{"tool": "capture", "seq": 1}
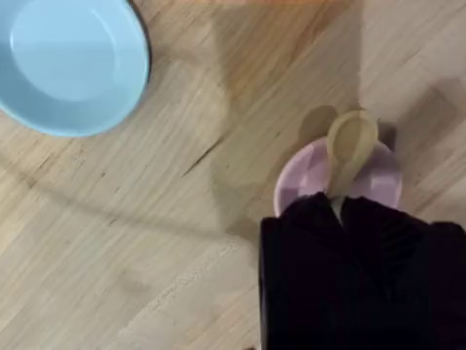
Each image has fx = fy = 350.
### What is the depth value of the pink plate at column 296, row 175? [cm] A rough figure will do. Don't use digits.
Twenty-one centimetres

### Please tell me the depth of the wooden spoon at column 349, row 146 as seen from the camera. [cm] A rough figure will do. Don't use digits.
Twenty centimetres

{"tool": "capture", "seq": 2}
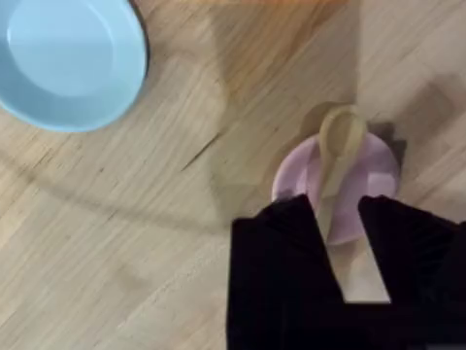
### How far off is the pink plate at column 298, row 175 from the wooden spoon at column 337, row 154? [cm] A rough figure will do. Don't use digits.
Three centimetres

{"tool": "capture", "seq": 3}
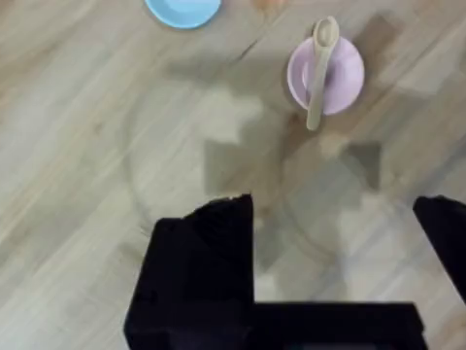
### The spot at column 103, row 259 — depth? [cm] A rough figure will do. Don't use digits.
Forty centimetres

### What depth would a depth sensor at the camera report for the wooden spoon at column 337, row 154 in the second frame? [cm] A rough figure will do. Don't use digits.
Nineteen centimetres

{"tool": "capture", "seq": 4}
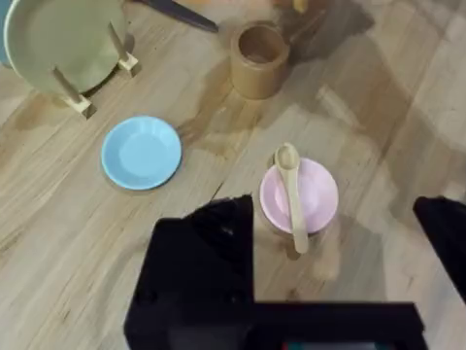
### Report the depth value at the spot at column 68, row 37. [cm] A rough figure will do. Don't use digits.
Thirty-three centimetres

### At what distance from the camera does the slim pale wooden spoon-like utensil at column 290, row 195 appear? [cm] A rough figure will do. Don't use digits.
Thirty-five centimetres

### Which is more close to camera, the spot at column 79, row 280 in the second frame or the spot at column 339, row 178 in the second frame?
The spot at column 339, row 178 in the second frame

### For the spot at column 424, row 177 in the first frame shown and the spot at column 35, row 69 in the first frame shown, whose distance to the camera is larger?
The spot at column 424, row 177 in the first frame shown

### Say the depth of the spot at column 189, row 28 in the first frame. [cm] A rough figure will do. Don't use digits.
Eighteen centimetres

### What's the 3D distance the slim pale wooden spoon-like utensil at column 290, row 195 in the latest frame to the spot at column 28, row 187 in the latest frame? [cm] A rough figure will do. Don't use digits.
Twenty-six centimetres

